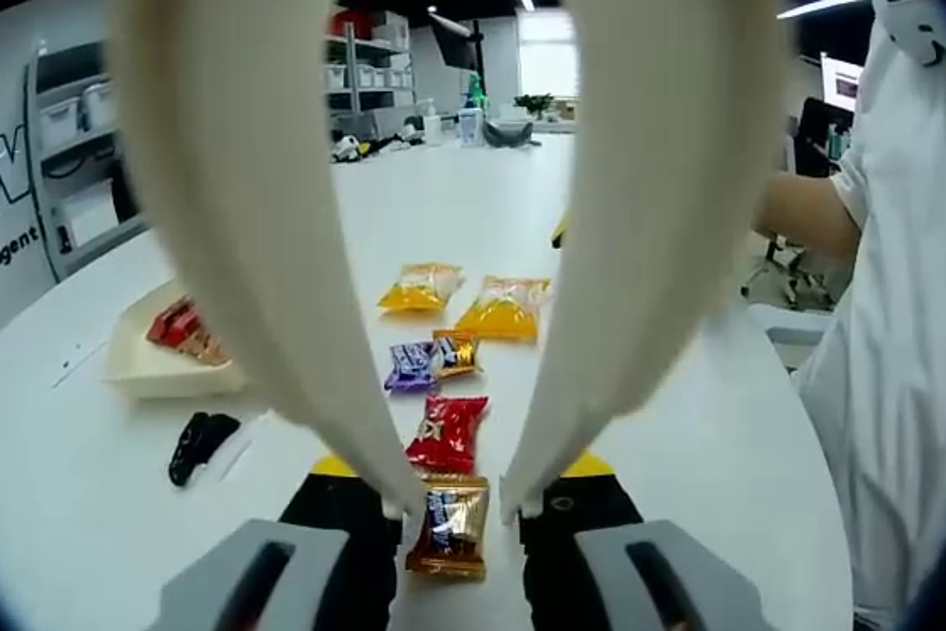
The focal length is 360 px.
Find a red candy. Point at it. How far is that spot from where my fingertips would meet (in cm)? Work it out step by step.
Where the fingertips would meet: at (453, 423), depth ~ 12.4 cm
Red candy: at (447, 433), depth ~ 14.2 cm
Forward = object depth - fingertip depth = 14.2 - 12.4 = 1.8 cm
Right of the fingertips ~ -0.3 cm
Down from the fingertips ~ 1.2 cm
Straight-line distance = sqrt(forward**2 + right**2 + down**2) = sqrt(1.8**2 + (-0.3)**2 + 1.2**2) = 2.2 cm
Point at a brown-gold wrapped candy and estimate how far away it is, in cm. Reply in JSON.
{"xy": [452, 528], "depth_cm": 10.6}
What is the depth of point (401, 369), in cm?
18.4
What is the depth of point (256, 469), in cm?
13.3
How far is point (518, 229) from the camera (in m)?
0.390
